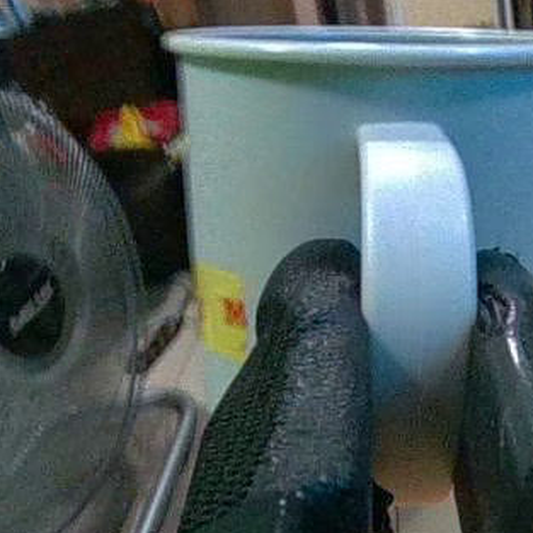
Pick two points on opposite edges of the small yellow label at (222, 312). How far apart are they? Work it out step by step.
Real span ≈ 1.7 cm
Endpoints: (218, 268), (226, 356)
Span in the image = √((226 − 218)² + (356 − 268)²) = 88 px
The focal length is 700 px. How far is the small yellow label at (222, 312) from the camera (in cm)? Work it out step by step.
Depth = focal length × real span / span in the image = 700 × 1.7 / 88 = 13.5 cm
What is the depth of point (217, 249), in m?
0.132
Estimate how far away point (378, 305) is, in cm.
7.5
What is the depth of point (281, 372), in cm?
6.6
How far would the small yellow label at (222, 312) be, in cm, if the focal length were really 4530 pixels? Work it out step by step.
Depth = focal length × real span / span in the image = 4530 × 1.7 / 88 = 87.5 cm
